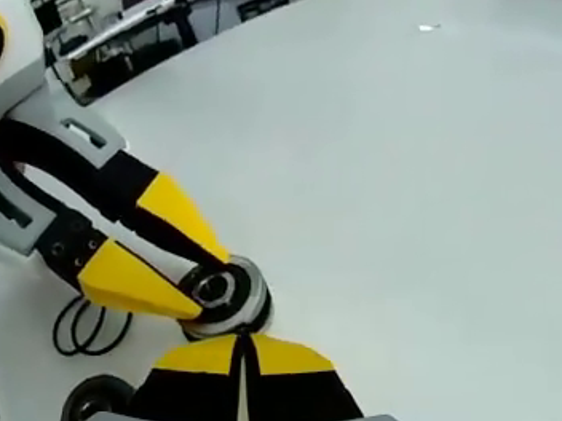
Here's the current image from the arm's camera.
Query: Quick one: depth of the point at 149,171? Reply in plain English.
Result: In camera coordinates, the point at 149,171 has a depth of 14.1 centimetres.
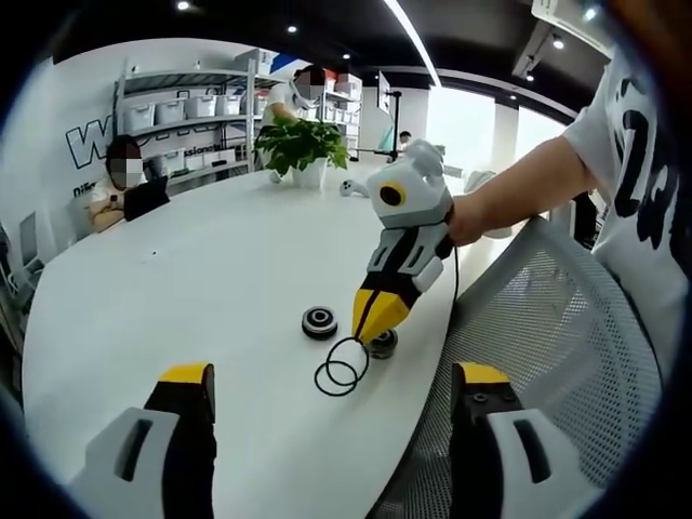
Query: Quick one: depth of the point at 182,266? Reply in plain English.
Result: In camera coordinates, the point at 182,266 has a depth of 37.6 centimetres.
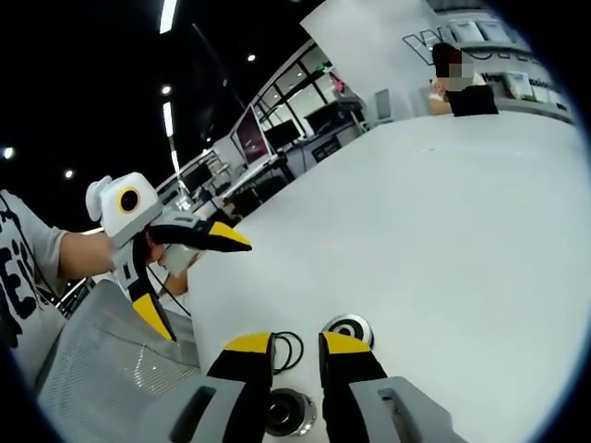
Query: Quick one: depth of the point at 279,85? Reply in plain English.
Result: In camera coordinates, the point at 279,85 has a depth of 312.1 centimetres.
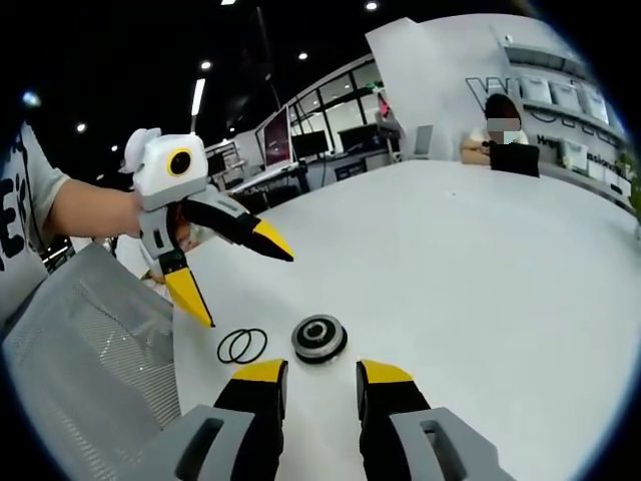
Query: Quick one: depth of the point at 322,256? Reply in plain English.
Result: In camera coordinates, the point at 322,256 has a depth of 31.1 centimetres.
